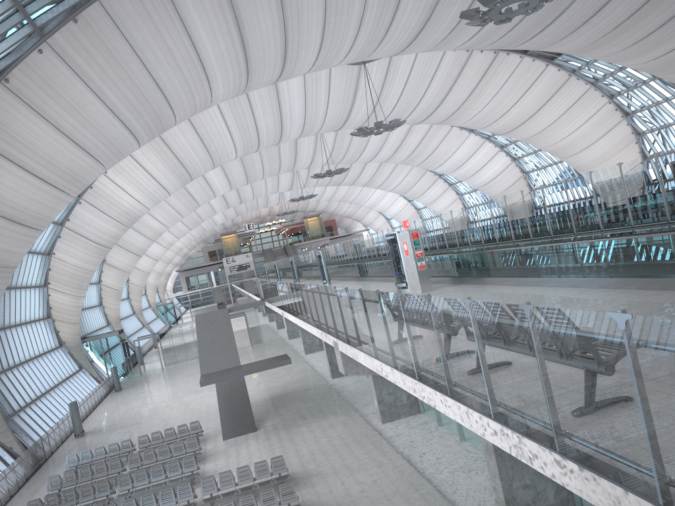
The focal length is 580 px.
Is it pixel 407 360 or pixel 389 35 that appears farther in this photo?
pixel 389 35

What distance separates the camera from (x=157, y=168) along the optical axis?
137 feet

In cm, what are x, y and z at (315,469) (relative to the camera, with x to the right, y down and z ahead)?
(-71, 692, 1867)

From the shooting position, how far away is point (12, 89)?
21242mm

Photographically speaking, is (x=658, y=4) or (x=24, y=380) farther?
(x=24, y=380)

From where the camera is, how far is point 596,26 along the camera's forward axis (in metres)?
32.5

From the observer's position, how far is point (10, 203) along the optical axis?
2434 centimetres

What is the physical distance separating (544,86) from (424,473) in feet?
126

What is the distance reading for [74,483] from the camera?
21.2 meters

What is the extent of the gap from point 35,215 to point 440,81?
31.0 meters

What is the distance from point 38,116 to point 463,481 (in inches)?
788

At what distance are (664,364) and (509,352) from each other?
1624 mm

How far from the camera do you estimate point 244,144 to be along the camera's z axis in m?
45.6

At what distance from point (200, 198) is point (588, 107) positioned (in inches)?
1525

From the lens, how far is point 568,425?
151 inches

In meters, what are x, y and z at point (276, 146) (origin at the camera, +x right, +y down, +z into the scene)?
(-6.28, -10.97, 60.25)

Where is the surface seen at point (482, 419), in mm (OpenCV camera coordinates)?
(1303, 1498, 5263)

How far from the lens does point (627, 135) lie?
163ft

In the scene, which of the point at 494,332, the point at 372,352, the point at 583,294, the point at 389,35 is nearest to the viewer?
the point at 494,332

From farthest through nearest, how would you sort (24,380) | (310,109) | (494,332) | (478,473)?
(310,109)
(24,380)
(478,473)
(494,332)

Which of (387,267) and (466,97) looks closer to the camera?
(387,267)

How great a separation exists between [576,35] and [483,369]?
33953 mm

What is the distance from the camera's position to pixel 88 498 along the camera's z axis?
62.8 feet
